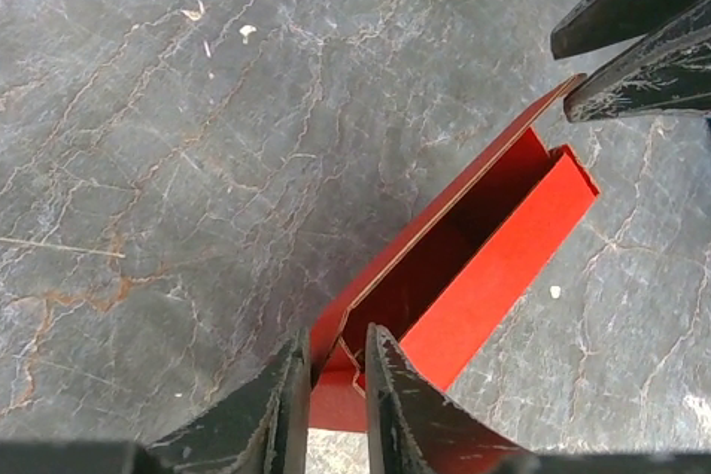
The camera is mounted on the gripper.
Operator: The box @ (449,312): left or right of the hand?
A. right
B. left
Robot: A
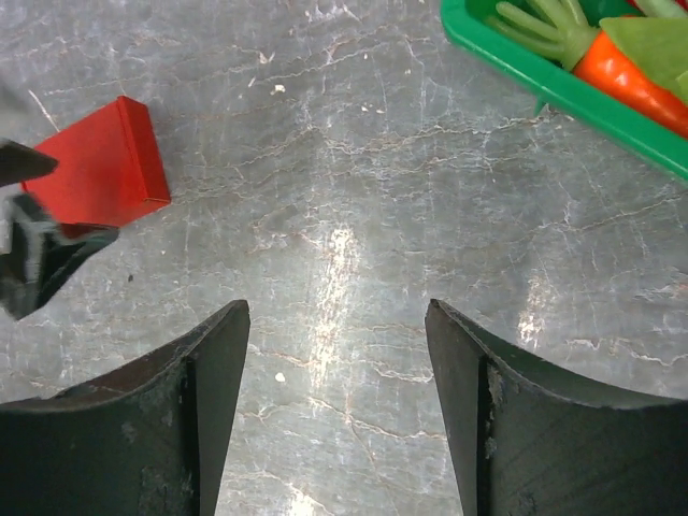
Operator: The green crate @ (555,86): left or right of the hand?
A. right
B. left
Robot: A
